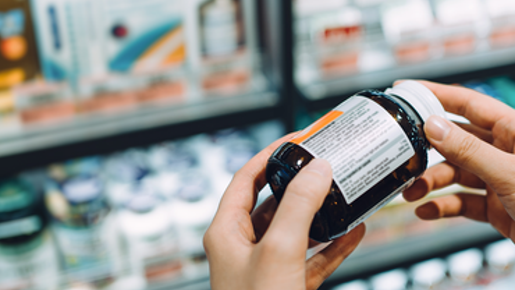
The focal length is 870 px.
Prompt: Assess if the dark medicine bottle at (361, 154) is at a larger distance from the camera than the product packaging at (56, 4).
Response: no

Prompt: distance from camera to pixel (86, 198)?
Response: about 69.7 centimetres

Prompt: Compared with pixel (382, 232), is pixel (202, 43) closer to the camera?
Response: yes

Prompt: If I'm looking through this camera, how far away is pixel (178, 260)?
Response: about 74.9 centimetres

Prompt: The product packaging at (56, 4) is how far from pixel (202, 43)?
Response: about 11.9 centimetres

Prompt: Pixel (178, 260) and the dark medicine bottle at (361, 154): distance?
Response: about 35.1 centimetres

